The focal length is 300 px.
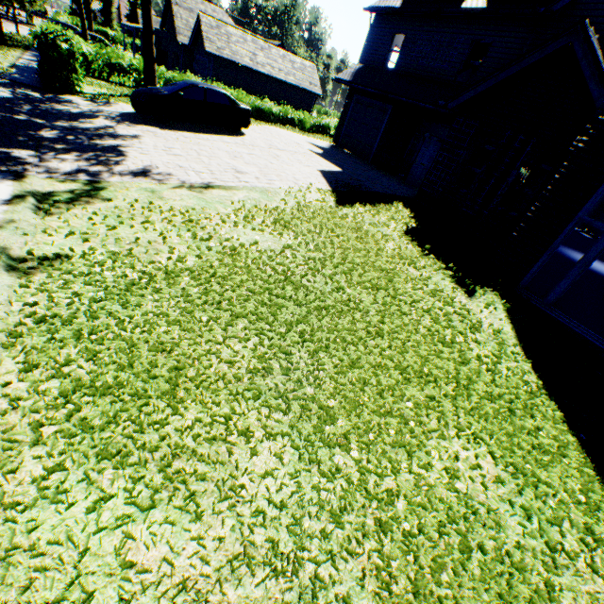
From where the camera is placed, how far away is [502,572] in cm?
274

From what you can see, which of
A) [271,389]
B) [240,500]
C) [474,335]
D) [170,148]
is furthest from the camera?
[170,148]

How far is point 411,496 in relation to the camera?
10.2ft

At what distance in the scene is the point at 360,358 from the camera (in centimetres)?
441

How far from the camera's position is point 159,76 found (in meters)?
21.2

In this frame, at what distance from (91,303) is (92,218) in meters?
2.52

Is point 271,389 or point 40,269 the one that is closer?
point 271,389

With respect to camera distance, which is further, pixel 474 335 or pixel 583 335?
pixel 583 335

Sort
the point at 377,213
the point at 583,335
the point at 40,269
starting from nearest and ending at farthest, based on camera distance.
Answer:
the point at 40,269
the point at 583,335
the point at 377,213

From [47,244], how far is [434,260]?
309 inches

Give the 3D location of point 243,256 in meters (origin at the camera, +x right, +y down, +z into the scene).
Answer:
(-1.09, -0.86, 5.69)

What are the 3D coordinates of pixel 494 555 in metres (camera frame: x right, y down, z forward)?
(1.78, 2.35, 2.80)

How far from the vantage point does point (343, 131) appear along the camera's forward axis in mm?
19625

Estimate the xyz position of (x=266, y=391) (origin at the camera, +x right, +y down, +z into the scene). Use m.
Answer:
(-0.43, 1.09, 3.69)

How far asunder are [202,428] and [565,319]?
720cm

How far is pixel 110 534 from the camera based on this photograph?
233 cm

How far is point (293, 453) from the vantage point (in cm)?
324

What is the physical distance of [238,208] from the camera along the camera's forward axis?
7578mm

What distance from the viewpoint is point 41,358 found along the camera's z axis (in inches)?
127

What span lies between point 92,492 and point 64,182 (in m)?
6.88

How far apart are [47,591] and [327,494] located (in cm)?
216

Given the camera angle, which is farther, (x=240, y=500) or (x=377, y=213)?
(x=377, y=213)

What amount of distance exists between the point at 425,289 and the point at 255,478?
5246 mm
